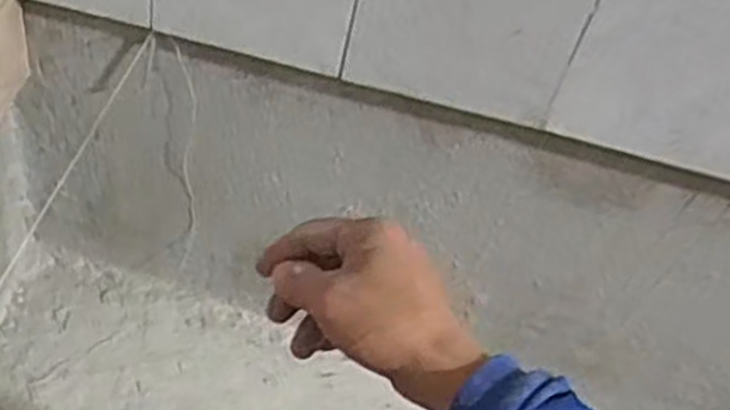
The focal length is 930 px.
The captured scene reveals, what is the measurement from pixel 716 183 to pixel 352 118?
275 mm

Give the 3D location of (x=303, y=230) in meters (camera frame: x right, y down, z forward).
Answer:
(-0.035, 0.015, 0.521)

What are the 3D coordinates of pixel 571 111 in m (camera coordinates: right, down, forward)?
(0.145, -0.066, 0.705)

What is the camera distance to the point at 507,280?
878mm

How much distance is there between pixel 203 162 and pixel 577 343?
1.275ft

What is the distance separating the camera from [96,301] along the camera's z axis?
98.7 cm

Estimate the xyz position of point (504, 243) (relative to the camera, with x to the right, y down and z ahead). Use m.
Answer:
(0.120, 0.035, 0.849)

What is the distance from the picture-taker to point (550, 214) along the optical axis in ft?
2.669

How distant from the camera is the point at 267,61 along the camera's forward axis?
734 millimetres

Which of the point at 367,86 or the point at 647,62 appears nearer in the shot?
the point at 647,62

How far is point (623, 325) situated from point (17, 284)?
2.019ft

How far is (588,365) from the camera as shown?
926 mm

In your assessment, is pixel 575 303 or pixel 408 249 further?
pixel 575 303

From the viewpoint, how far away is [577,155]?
748 millimetres

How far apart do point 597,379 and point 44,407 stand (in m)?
0.546

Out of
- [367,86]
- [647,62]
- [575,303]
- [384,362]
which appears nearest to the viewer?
[384,362]

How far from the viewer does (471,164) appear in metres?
0.787

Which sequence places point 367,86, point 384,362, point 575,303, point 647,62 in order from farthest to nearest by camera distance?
1. point 575,303
2. point 367,86
3. point 647,62
4. point 384,362

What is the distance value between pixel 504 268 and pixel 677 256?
0.141m

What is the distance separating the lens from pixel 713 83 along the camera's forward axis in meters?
0.658

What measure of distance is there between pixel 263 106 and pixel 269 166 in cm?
7.3

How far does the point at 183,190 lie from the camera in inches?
34.65

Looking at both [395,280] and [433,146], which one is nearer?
[395,280]
